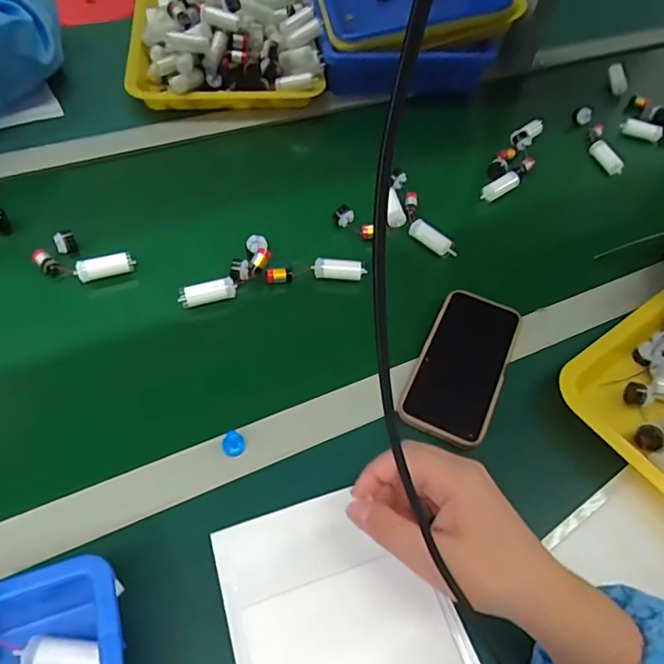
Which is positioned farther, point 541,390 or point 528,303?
point 528,303

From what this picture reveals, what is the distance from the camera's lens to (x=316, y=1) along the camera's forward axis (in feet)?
2.666

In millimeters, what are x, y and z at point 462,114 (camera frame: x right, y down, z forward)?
(225, -374, 903)

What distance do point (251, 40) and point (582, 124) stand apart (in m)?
0.490

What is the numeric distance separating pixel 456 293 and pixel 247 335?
0.225 metres

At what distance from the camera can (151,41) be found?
0.764 meters

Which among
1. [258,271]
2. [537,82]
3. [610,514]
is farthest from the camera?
[537,82]

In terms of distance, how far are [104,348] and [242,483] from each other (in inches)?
9.08

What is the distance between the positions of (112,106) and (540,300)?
2.154 feet

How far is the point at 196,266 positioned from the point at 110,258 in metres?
0.086

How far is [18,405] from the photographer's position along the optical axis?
53.4cm

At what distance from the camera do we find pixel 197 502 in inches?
17.17

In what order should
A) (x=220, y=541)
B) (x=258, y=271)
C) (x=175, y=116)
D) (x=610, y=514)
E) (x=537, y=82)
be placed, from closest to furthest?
(x=220, y=541) → (x=610, y=514) → (x=258, y=271) → (x=175, y=116) → (x=537, y=82)

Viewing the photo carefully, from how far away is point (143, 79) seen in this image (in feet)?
2.393

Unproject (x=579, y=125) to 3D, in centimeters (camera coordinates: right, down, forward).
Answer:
(36.5, -30.5, 77.7)

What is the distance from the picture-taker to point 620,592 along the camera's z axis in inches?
13.90

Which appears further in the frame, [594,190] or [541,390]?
[594,190]

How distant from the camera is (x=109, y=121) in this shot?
71.2cm

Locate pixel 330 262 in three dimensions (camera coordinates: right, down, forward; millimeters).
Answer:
(-1, -74, 556)

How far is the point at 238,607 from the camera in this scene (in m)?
0.364

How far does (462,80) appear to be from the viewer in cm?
80.9

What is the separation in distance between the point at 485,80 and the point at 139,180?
0.585 meters
